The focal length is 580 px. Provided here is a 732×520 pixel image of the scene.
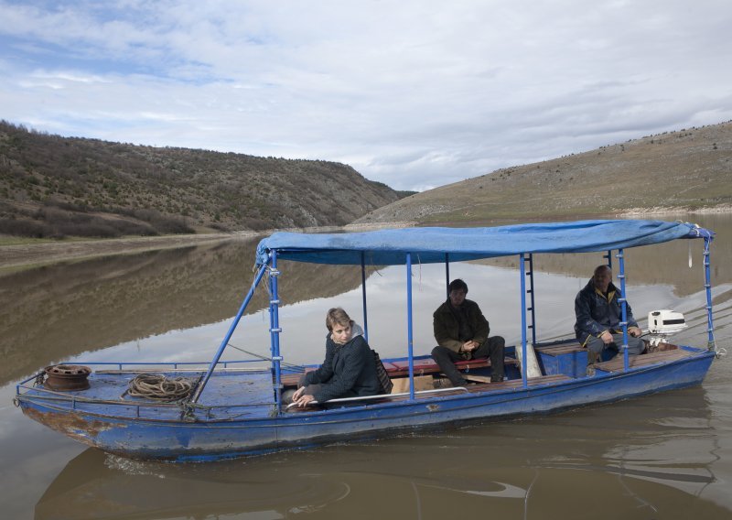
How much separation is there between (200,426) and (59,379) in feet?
6.97

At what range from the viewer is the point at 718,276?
1803cm

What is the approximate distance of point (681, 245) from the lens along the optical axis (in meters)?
28.0

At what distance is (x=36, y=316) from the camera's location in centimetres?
1706

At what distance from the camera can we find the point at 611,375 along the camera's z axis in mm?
8078

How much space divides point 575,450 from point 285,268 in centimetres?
2039

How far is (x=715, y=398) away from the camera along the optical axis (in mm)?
8305

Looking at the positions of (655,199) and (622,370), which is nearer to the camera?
(622,370)

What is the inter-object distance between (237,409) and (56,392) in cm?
224

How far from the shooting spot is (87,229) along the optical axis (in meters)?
43.2

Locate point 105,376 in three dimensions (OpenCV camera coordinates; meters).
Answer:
(-3.73, 1.67, 8.37)

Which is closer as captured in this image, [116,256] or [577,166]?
[116,256]

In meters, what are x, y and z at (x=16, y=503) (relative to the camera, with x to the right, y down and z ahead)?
(-3.78, 2.62, 6.31)

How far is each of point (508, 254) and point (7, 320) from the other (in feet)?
49.2

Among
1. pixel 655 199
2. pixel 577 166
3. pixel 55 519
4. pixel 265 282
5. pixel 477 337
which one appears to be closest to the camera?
pixel 55 519

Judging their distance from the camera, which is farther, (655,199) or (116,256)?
(655,199)

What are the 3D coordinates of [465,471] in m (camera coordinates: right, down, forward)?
(1.11, 2.37, 6.54)

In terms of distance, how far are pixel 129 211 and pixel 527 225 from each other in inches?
2041

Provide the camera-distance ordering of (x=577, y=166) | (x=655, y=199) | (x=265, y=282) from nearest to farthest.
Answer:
(x=265, y=282) → (x=655, y=199) → (x=577, y=166)

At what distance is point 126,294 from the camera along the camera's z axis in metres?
20.8

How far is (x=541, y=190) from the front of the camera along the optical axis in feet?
225

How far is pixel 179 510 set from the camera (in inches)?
237

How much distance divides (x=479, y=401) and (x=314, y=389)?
2.14 m
